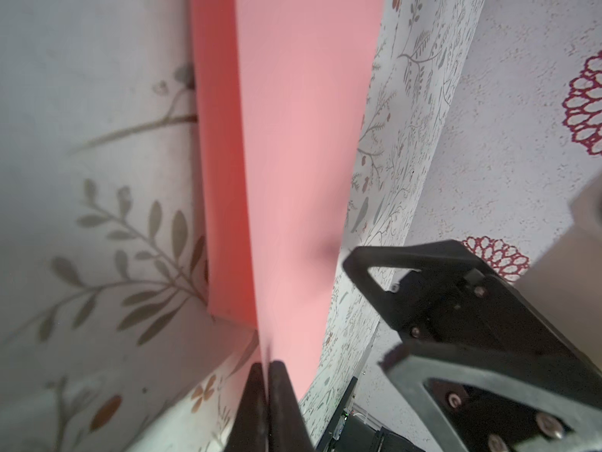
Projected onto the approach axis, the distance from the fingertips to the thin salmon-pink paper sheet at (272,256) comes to 0.5 inches.
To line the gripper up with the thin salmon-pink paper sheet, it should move 0.1 inches to the right and 1.6 inches up.
